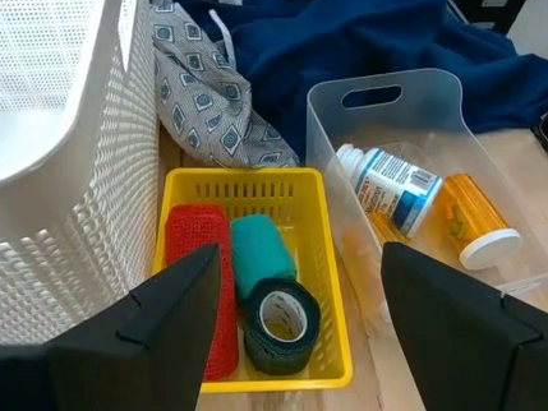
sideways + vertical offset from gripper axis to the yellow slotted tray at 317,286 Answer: right 0.024 m and down 0.104 m
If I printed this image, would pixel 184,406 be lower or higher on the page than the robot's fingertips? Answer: lower
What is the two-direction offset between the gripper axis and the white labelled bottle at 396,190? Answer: right 0.089 m and down 0.056 m
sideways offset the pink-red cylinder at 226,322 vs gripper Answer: left 0.034 m
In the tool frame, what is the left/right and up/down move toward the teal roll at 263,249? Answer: left 0.013 m and down 0.081 m
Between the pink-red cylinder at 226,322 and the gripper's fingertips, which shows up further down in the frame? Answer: the pink-red cylinder at 226,322
